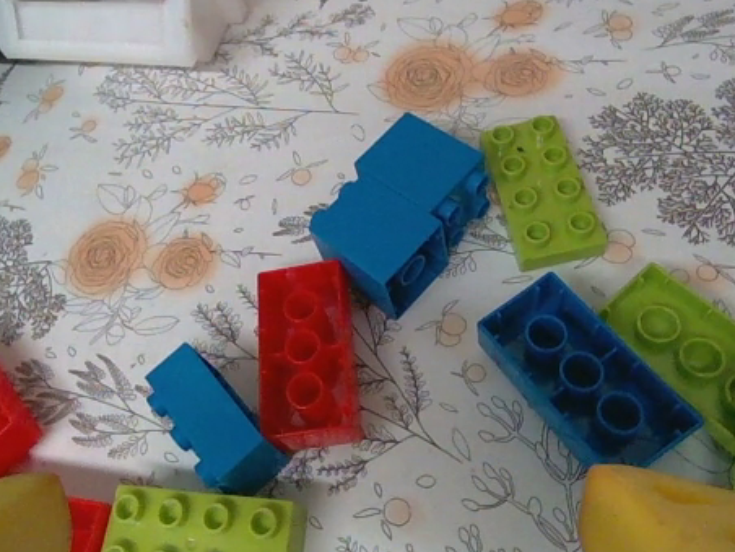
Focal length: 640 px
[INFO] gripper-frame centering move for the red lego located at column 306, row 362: Left: 0.004 m, down: 0.053 m.
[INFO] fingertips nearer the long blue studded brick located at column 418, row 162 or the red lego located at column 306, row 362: The red lego.
